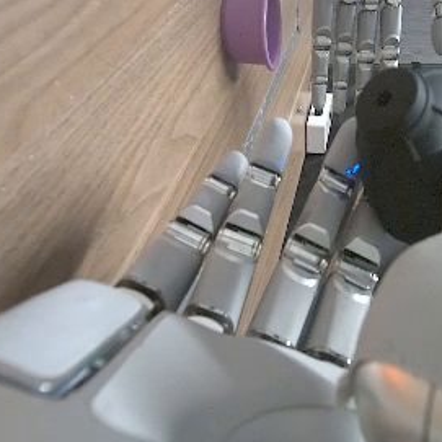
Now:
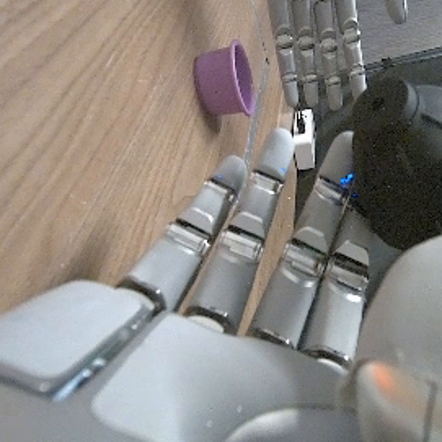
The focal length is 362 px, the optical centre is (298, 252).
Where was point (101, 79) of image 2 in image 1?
out of view
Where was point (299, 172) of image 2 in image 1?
[307, 157]
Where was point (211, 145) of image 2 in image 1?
[225, 92]
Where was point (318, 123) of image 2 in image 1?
[336, 110]
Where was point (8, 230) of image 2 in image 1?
out of view
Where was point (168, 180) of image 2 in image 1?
[172, 109]
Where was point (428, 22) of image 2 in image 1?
out of view
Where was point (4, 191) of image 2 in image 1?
out of view
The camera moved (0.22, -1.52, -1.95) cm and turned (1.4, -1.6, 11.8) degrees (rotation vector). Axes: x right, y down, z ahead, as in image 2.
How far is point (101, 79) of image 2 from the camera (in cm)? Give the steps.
Match in image 1: out of view, so can't triangulate
Depth by eye: about 20.9 cm
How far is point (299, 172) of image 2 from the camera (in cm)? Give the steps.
Match in image 1: (307, 157)
Lens distortion: small, but non-square pixels can throw off triangulation
Depth by eye: about 88.6 cm
